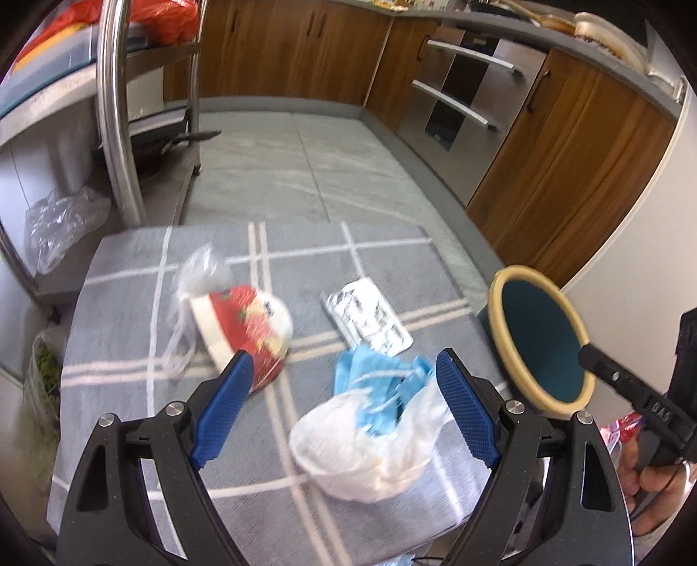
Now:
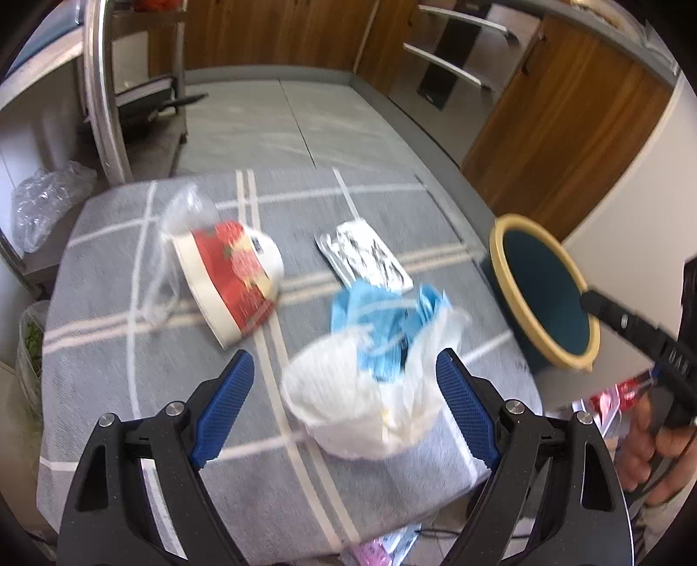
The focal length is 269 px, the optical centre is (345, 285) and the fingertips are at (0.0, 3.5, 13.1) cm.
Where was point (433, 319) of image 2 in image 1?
[425, 387]
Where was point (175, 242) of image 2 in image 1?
[192, 301]
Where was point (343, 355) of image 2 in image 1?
[344, 414]
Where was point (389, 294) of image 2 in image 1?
[387, 359]
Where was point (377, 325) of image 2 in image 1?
[375, 386]
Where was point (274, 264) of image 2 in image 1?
[284, 326]
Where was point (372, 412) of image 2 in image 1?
[367, 464]
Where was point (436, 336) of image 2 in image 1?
[427, 401]
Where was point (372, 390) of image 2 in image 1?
[368, 445]
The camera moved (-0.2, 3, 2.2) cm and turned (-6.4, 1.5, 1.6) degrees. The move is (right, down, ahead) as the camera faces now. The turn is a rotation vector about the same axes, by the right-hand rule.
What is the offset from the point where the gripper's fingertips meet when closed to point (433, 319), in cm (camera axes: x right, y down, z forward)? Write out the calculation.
Match in image 1: (425, 387)
Lens distortion: too large to triangulate
Depth by eye ≈ 16.3 cm
Right of the camera ≈ 5.6 cm
Down from the camera ≈ 2.2 cm
Offset = (right, down, depth) − fingertips = (5.6, 2.2, 16.3) − (0.0, 3.5, 13.1) = (5.6, -1.3, 3.2) cm
If I closed now, would that point be between the fingertips? no
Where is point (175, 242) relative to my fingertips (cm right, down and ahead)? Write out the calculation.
Match in image 1: (192, 301)
Lens distortion: too large to triangulate
Depth by eye ≈ 17.8 cm
Right of the camera ≈ -13.3 cm
Down from the camera ≈ -3.4 cm
Offset = (right, down, depth) − fingertips = (-13.3, -3.4, 17.8) − (0.0, 3.5, 13.1) = (-13.3, -6.9, 4.7) cm
If I closed now, would that point be between the fingertips? no
